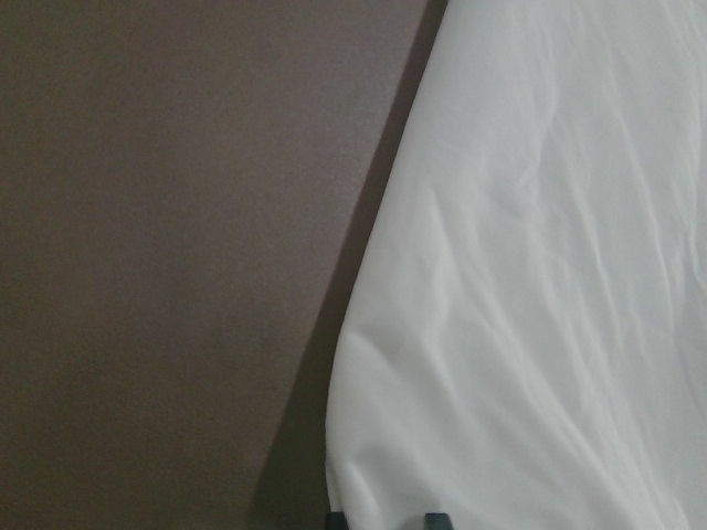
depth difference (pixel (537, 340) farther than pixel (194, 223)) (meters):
0.066
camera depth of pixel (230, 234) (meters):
0.148
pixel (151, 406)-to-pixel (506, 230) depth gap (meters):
0.076
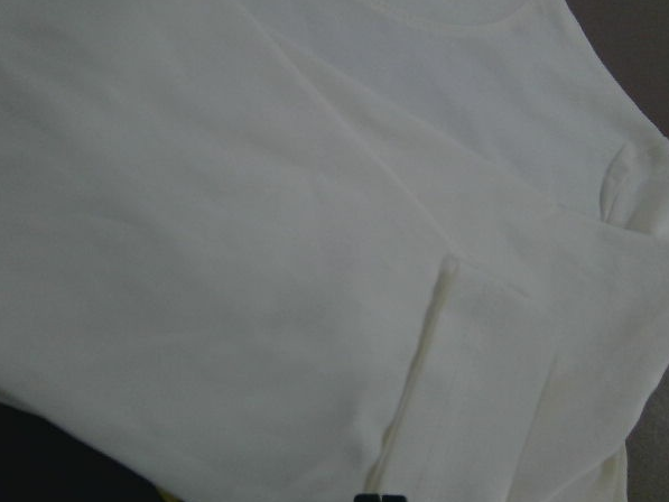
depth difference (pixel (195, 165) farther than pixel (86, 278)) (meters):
0.021
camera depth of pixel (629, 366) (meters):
0.223
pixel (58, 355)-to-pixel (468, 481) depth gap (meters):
0.046
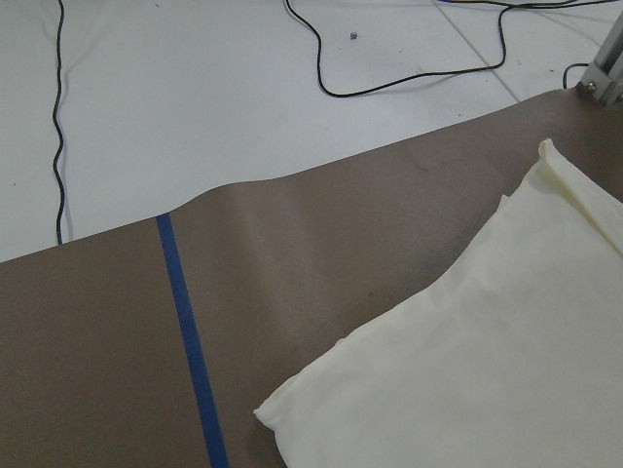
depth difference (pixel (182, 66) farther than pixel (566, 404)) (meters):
0.331
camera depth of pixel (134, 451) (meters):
0.261
